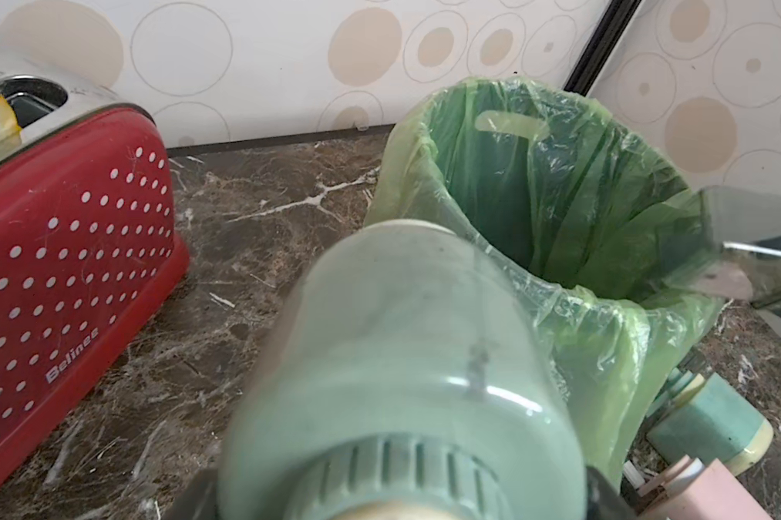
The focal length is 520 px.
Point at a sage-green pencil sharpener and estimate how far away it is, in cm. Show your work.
Pixel: (399, 380)
Endpoints: (223, 442), (578, 442)
Apparent span = 578 - 223 = 355 px
Actual span ≈ 5.1 cm
Depth = focal length * actual span / apparent span = 520 * 5.1 / 355 = 7.5 cm
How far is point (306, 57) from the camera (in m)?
0.64
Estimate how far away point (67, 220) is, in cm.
30.0
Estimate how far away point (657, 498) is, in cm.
42.3
